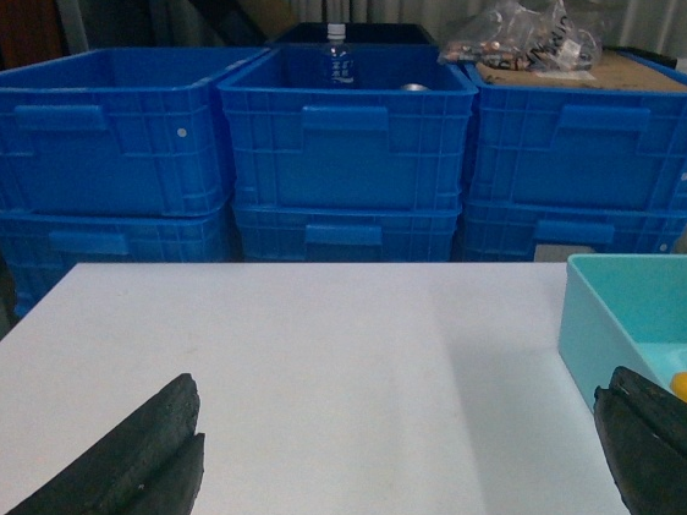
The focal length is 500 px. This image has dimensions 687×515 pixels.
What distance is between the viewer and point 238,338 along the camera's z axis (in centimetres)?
51.5

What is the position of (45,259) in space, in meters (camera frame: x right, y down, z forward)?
(-0.399, 0.004, 0.676)

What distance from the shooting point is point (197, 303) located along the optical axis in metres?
0.569

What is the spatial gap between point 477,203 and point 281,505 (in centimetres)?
48.4

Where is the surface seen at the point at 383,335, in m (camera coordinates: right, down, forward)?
(0.042, 0.082, 0.514)

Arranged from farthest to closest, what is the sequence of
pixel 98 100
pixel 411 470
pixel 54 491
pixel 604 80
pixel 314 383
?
pixel 604 80, pixel 98 100, pixel 314 383, pixel 411 470, pixel 54 491

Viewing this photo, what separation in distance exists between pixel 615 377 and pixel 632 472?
18 mm

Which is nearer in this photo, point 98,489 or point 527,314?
point 98,489

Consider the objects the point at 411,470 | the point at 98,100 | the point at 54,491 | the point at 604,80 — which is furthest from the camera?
the point at 604,80

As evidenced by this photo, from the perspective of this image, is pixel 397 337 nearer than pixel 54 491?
No

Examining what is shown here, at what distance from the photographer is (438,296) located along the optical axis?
57.5 centimetres

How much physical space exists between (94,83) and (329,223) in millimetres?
520

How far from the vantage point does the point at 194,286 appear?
0.600 m

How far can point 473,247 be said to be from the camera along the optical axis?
2.379 ft

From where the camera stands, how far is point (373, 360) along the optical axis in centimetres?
48.0

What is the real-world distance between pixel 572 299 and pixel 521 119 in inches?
11.45

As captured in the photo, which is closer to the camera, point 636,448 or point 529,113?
point 636,448

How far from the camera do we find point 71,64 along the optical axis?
80.5 cm

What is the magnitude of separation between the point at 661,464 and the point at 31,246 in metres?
0.754

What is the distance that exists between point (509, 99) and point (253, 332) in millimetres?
423

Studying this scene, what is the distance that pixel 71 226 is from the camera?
25.37 inches

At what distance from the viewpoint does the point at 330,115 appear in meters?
0.590

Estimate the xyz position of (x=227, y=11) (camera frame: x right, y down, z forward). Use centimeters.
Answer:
(-30.6, -65.4, 133.7)
